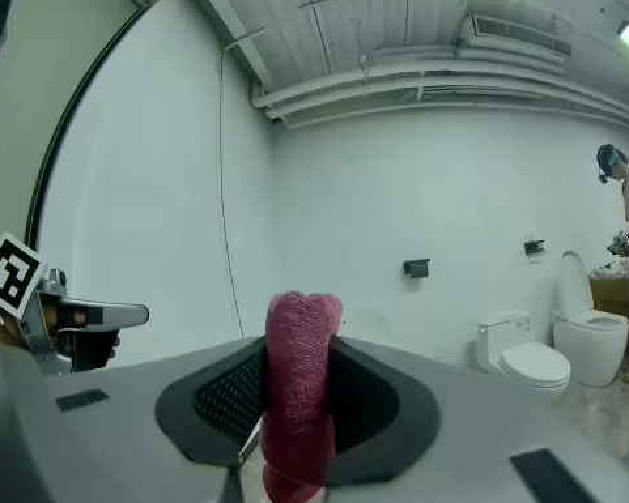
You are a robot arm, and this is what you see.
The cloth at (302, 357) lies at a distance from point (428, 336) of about 1.68 m.
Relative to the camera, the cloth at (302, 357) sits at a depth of 0.09 m.
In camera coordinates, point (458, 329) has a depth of 1.32 m.
